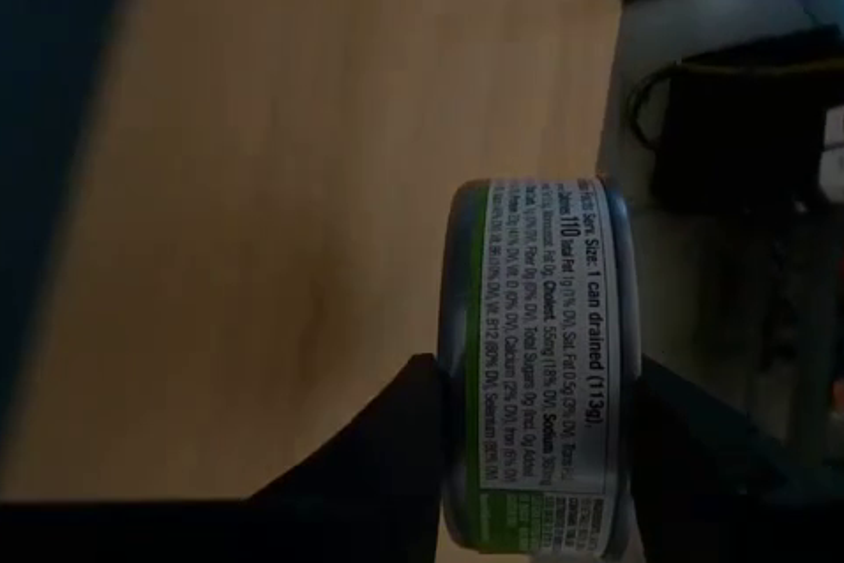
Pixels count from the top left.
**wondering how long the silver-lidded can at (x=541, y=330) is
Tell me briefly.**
Maybe 0.065 metres.

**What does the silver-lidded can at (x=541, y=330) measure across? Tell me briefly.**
0.031 metres

